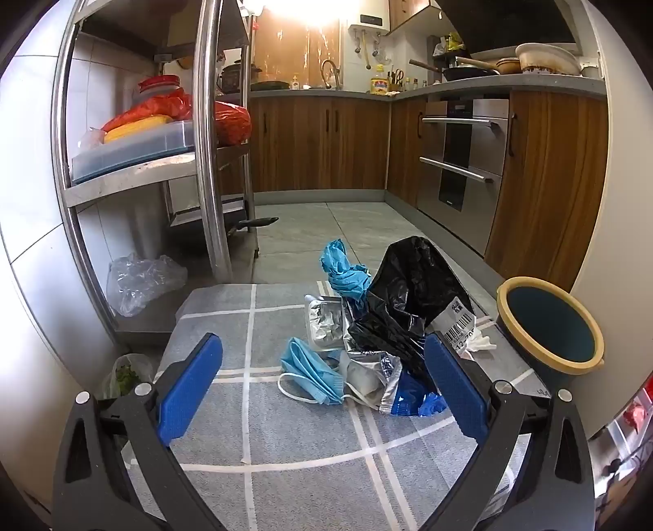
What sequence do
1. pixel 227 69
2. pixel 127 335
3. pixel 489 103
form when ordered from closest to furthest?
pixel 127 335 → pixel 489 103 → pixel 227 69

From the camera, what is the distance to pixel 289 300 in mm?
405

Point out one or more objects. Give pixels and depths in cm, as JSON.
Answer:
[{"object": "steel shelf rack", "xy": [208, 135], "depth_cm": 31.7}, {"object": "oven", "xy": [461, 159], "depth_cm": 86.2}, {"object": "grey checked cloth", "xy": [261, 413], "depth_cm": 22.9}, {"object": "foil tray", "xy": [325, 323], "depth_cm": 28.3}, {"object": "blue face mask", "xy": [314, 374], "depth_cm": 24.6}, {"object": "black plastic bag", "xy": [404, 302], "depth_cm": 20.0}]

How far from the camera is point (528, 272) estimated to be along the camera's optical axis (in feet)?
1.938

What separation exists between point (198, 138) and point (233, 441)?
0.397 m

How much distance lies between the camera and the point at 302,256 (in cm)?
102.8

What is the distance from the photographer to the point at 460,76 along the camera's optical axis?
0.871 m

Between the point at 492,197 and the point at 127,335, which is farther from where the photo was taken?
the point at 492,197

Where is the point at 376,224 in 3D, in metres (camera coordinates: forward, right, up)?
(1.387, 0.296, 0.250)

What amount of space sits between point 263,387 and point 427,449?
0.193 m

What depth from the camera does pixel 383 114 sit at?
144.5cm

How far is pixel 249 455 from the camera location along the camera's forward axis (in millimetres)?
184

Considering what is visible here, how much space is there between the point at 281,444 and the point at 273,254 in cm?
88.6

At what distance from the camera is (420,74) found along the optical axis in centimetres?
151.7

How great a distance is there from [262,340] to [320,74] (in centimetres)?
217.4

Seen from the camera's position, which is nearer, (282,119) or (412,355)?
(412,355)

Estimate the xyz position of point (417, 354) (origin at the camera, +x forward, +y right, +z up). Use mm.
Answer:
(190, 77, -71)

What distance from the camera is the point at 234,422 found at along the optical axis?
0.706 feet
